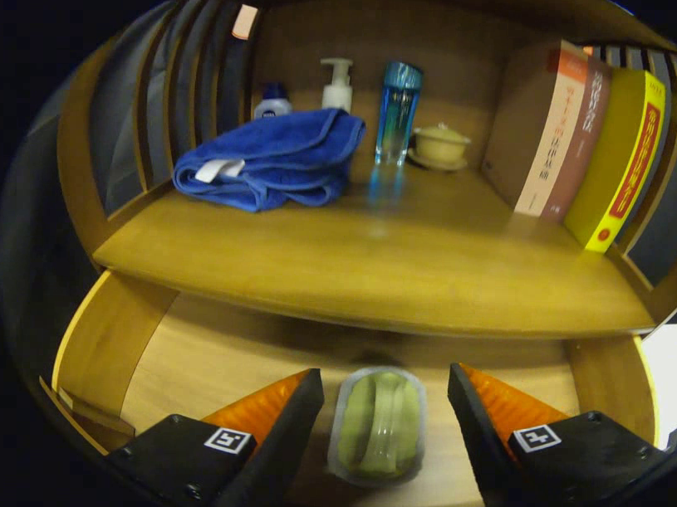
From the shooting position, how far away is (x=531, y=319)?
14.5 cm

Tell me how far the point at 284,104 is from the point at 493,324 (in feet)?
1.53

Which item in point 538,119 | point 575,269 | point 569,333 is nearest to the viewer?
point 569,333

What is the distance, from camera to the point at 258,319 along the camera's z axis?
303mm

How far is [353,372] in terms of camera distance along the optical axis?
9.88 inches

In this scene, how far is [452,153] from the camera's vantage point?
344mm

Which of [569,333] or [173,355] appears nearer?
[569,333]

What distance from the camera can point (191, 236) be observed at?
22.6 centimetres

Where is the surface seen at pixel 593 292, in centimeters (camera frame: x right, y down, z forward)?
(22.5, 3.8, 16.1)

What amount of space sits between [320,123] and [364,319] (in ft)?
0.80

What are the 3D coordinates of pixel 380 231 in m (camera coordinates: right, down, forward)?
(0.036, -0.022, 0.235)

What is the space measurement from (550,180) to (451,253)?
0.20 metres

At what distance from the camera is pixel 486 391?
0.10 m

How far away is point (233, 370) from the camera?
0.25m

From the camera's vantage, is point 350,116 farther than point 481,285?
Yes

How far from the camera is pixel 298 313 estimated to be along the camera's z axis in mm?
164

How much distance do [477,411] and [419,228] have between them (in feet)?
0.62
